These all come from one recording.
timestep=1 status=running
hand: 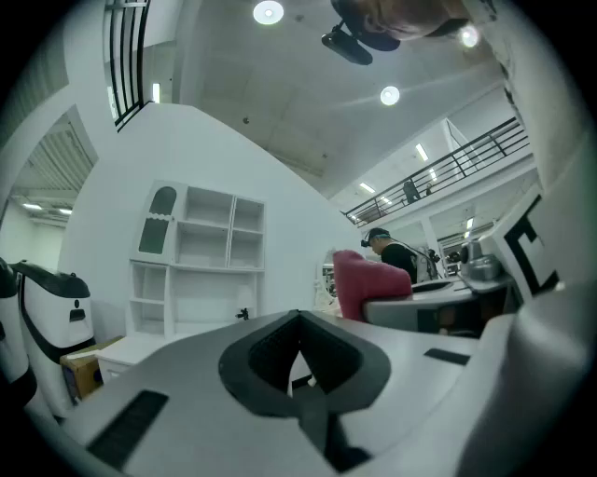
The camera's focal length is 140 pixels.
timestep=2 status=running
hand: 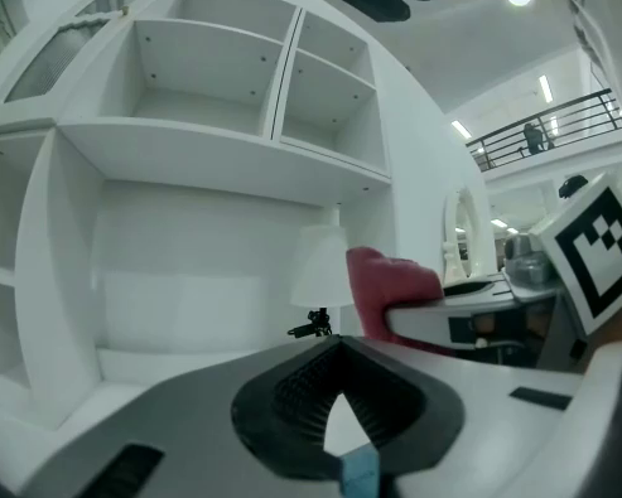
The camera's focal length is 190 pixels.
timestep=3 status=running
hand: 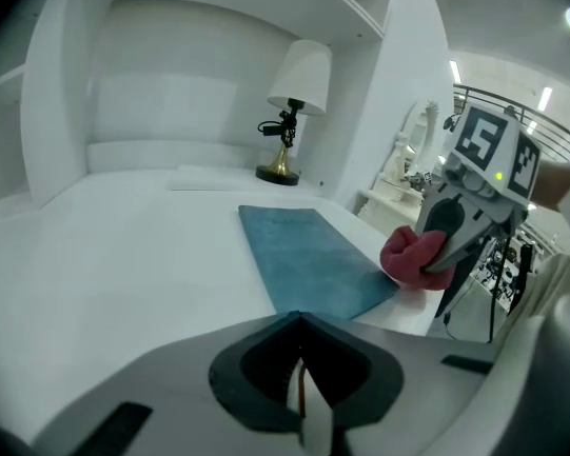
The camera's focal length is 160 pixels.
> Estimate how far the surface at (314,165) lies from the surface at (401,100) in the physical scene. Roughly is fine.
roughly 2 feet
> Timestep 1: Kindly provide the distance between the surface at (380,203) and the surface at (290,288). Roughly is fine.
roughly 12 feet
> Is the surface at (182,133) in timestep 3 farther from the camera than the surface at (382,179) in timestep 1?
no
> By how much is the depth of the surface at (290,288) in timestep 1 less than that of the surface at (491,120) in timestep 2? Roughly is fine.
3 feet
